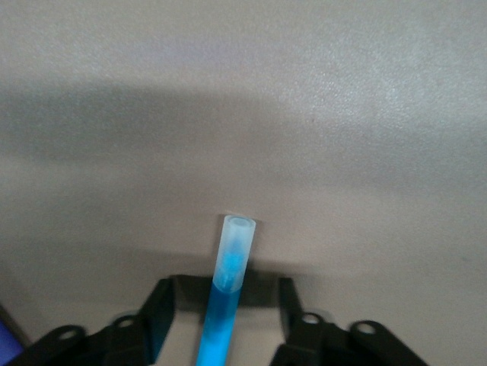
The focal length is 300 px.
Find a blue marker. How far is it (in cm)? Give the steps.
Location: (237, 232)
Endpoints: (211, 289), (239, 295)
Apparent span = sqrt((239 - 211)^2 + (295 - 289)^2) = 29 px
Physical span ≈ 1.4 cm
Distance = focal length * physical span / apparent span = 300 * 1.4 / 29 = 14.5 cm
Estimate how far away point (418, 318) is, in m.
0.161
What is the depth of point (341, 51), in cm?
12.6
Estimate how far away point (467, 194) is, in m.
0.143
